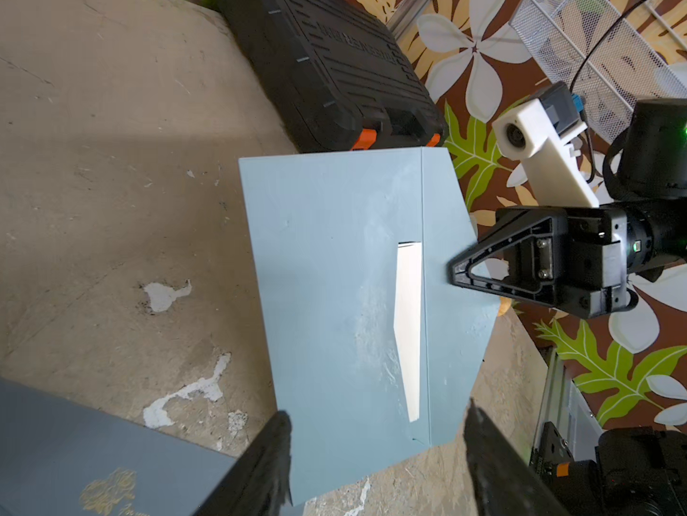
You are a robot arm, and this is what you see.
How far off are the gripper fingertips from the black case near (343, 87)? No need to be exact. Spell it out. thirty-nine centimetres
